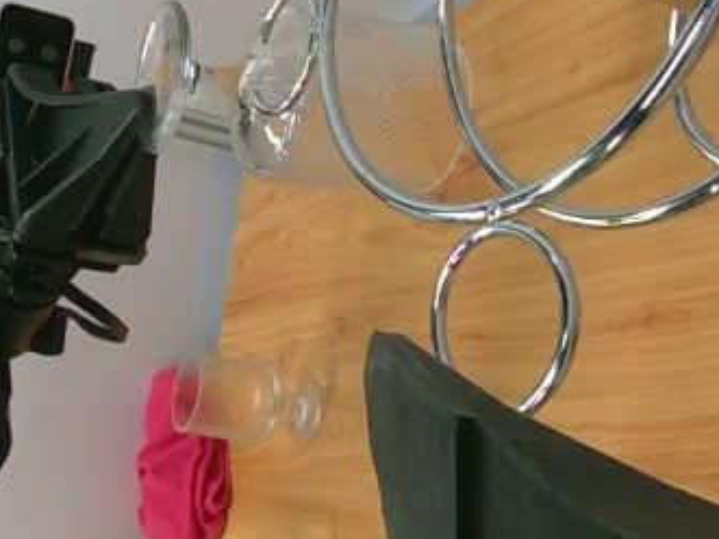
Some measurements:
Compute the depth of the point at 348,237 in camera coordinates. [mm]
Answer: 830 mm
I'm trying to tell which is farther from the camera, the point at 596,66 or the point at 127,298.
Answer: the point at 127,298
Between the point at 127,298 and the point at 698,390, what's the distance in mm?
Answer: 722 mm
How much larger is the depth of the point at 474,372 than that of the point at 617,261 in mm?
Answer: 92 mm
